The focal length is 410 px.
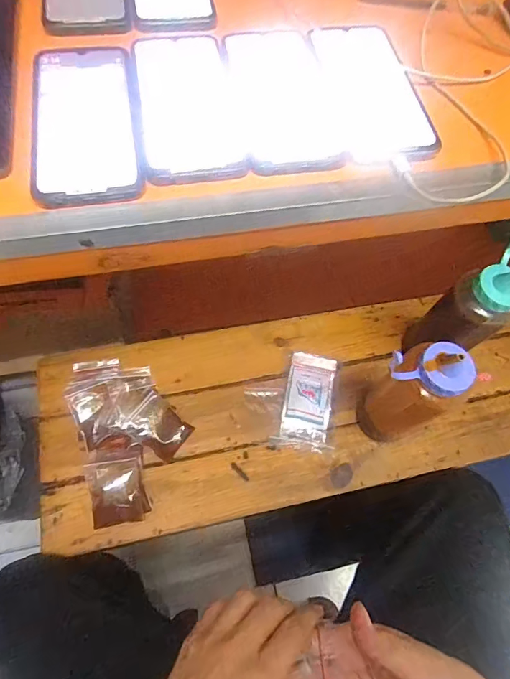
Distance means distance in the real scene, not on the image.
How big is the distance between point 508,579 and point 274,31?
0.689 meters

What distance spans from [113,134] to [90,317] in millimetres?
480

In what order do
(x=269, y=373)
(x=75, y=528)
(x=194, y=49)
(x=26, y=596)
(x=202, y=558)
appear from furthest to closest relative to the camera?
(x=202, y=558) > (x=269, y=373) > (x=75, y=528) > (x=26, y=596) > (x=194, y=49)

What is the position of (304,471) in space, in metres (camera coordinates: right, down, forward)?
(0.072, 0.193, 0.609)

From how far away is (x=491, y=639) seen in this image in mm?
497

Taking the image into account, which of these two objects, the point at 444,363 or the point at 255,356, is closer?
the point at 444,363

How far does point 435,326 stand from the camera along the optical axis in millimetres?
628

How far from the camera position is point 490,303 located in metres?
0.497

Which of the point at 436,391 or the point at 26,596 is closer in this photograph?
the point at 436,391

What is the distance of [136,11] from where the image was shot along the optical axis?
1.299 feet

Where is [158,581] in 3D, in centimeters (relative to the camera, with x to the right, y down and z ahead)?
(-22.0, 55.0, 94.3)

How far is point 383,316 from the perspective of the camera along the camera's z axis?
723mm

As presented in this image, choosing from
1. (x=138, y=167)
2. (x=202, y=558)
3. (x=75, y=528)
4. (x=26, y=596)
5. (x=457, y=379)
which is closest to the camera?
(x=138, y=167)

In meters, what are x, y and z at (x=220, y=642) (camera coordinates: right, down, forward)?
(-0.025, 0.220, 0.301)

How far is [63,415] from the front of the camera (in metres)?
0.621

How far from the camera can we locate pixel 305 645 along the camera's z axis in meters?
0.314

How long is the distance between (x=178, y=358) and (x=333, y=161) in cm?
42.0

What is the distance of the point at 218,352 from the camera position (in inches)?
26.67

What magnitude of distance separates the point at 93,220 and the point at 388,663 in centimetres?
37.4

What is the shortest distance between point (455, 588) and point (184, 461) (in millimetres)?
399

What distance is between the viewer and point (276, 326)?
688mm

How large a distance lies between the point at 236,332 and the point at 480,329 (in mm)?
359

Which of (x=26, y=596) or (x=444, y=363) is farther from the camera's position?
(x=26, y=596)
